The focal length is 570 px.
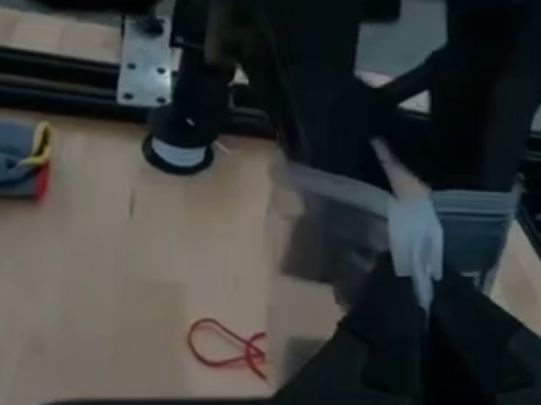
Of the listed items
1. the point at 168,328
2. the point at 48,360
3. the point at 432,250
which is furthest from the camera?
the point at 168,328

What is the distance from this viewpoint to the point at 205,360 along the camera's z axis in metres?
0.420

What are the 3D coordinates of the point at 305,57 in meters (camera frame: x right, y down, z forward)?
(0.008, -0.032, 0.124)

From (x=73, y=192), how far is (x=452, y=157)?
418mm

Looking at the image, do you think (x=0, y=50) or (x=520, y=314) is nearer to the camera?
(x=520, y=314)

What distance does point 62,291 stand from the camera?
437 mm

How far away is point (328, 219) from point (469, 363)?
0.067 meters

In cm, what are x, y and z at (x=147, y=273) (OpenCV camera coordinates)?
(-9.2, 5.5, 46.4)

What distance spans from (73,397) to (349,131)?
0.322m

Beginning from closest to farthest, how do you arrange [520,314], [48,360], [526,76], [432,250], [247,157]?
[432,250], [526,76], [48,360], [520,314], [247,157]

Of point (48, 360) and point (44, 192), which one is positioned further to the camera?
point (44, 192)

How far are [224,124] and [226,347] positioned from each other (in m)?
0.241

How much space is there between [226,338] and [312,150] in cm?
33.2

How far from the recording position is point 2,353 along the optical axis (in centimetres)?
39.5

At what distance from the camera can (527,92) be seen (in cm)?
13.2

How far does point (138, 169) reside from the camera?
1.786 feet

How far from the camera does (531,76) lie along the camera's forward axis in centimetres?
13.1

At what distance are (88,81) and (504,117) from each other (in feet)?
1.759

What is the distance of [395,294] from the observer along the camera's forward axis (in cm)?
8.2

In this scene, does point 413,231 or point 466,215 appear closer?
point 413,231

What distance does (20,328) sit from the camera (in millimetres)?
410

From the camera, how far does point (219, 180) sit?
1.837 ft

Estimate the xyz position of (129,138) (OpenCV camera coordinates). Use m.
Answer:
(-0.132, -0.062, 0.573)
